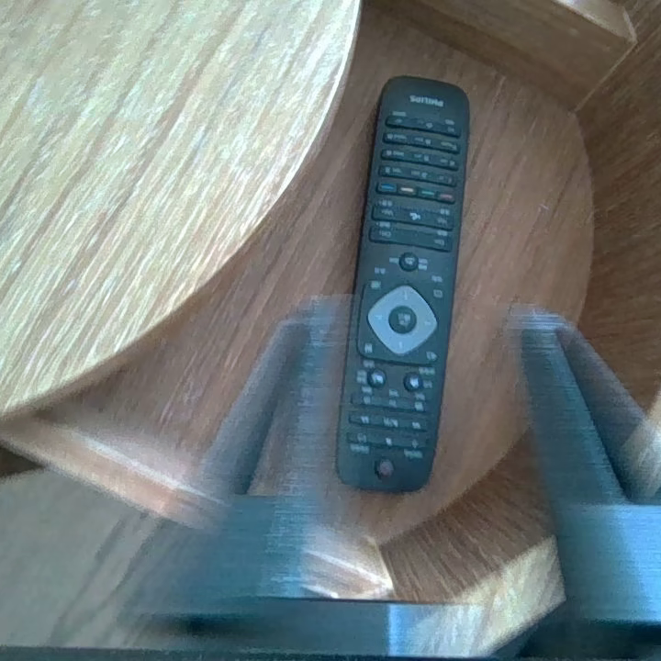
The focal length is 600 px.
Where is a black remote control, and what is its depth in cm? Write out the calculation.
Pixel: (405, 278)
Opposite edges: (381, 490), (428, 80)
Apparent size = √((428 − 381)² + (490 − 80)²) = 413 px
Physical size ≈ 21.5 cm
Depth = focal length × physical size ÷ apparent size = 600 × 21.5 ÷ 413 = 31.2 cm
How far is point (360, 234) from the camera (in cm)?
31.5
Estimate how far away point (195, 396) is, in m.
0.300
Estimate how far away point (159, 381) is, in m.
0.299
